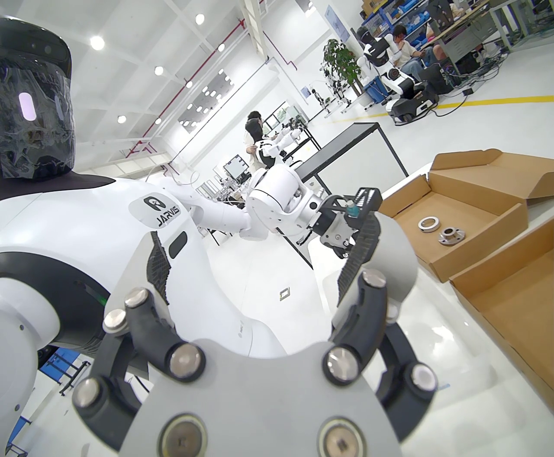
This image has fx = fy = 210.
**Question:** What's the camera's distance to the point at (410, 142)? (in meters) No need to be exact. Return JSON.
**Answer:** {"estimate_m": 2.67}

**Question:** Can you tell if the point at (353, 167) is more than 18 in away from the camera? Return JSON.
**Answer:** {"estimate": true}

